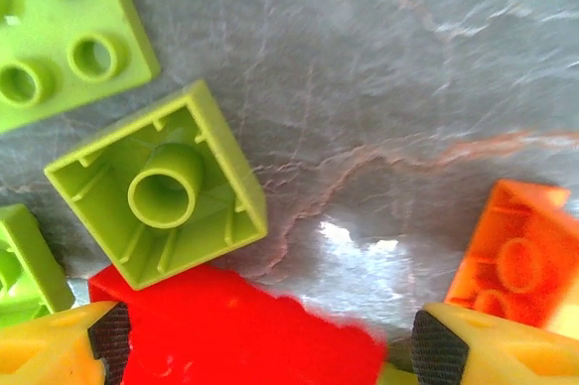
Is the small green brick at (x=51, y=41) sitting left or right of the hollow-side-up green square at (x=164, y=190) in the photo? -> Left
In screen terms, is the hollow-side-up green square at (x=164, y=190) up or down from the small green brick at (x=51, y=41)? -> Down
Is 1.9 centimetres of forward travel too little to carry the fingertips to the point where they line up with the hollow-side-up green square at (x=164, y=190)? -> Nope
